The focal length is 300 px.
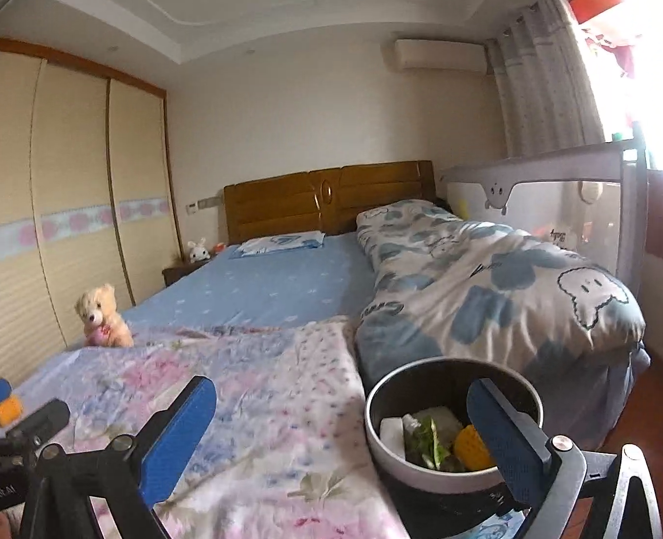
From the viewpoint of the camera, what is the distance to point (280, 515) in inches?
7.39

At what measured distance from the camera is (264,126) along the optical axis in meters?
2.355

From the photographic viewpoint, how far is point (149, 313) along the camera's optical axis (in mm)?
1046

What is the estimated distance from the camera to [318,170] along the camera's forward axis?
2.361m

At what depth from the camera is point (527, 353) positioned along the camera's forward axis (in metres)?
0.376

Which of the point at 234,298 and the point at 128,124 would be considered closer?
the point at 234,298

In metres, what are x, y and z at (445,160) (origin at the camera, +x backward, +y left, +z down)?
(-2.281, -0.942, -0.931)

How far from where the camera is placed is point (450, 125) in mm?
2206

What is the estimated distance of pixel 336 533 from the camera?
166 mm

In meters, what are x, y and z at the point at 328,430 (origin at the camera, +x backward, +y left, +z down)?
(-0.294, 0.005, 0.175)

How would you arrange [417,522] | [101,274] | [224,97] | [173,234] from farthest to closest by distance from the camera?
[173,234]
[224,97]
[101,274]
[417,522]

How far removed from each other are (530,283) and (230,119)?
2.660 m

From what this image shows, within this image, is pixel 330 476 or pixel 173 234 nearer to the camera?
pixel 330 476

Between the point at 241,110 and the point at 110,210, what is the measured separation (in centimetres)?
139.4

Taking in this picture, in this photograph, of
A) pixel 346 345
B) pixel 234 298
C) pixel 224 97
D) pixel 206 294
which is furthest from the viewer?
pixel 224 97

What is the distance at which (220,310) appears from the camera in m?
1.025

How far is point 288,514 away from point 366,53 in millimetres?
2885

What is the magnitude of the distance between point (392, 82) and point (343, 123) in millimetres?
578

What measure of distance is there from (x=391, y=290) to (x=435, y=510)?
484mm

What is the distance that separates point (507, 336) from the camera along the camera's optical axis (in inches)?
15.54

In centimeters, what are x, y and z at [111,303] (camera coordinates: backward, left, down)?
(-65.9, 60.3, 7.9)

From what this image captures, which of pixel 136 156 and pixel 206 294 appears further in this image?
pixel 136 156

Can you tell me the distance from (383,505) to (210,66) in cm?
300.1
